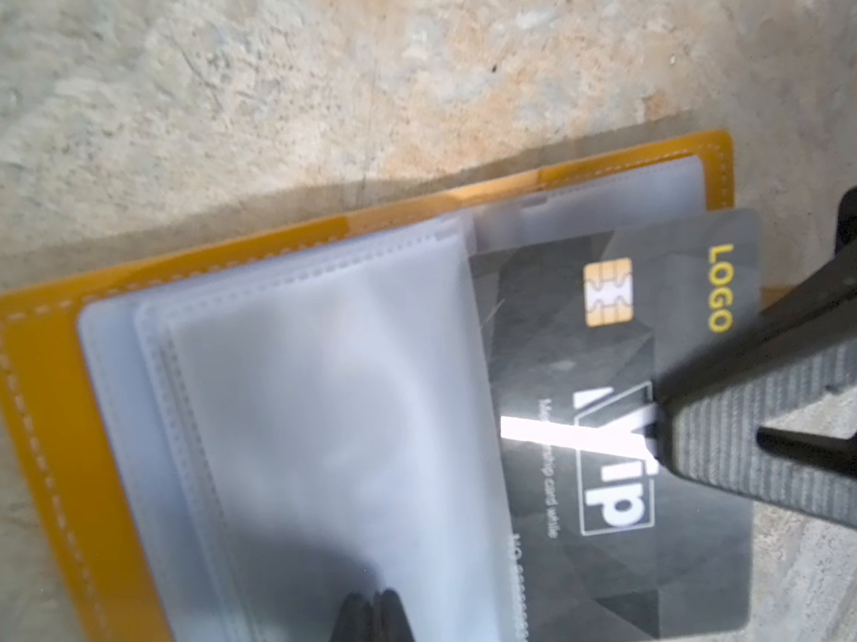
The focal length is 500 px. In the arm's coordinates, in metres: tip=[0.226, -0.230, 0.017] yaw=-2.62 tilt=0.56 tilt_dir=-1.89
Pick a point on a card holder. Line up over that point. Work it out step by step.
Card holder: pixel (40, 397)
Going straight down, the gripper lands at: (358, 587)
Gap right in the image ≈ -0.051 m
Gap up in the image ≈ 0.043 m
Image right, in the arm's axes = (cos(yaw), sin(yaw)) = (cos(-2.62), sin(-2.62)) = (-0.867, -0.498)
Image up, in the arm's axes = (-sin(yaw), cos(yaw)) = (0.498, -0.867)
Move = gap right * image right + gap up * image up = -0.051 * (-0.867, -0.498) + 0.043 * (0.498, -0.867) = (0.066, -0.012) m
Goal = tip + move = (0.226, -0.230) + (0.066, -0.012) = (0.292, -0.242) m
Length of the move = sqrt(0.066^2 + (-0.012)^2) = 0.067 m
Lined up before moving (within 0.02 m)? 0.067 >= 0.02, so no
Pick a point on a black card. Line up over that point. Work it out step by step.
Black card: pixel (631, 584)
Going straight down, the gripper lands at: (358, 587)
Gap right in the image ≈ 0.056 m
Gap up in the image ≈ -0.003 m
Image right, in the arm's axes = (cos(yaw), sin(yaw)) = (cos(-2.62), sin(-2.62)) = (-0.867, -0.498)
Image up, in the arm's axes = (-sin(yaw), cos(yaw)) = (0.498, -0.867)
Move = gap right * image right + gap up * image up = 0.056 * (-0.867, -0.498) + (-0.003) * (0.498, -0.867) = (-0.050, -0.025) m
Goal = tip + move = (0.226, -0.230) + (-0.050, -0.025) = (0.176, -0.255) m
Length of the move = sqrt((-0.050)^2 + (-0.025)^2) = 0.056 m
Lined up before moving (within 0.02 m)? 0.056 >= 0.02, so no
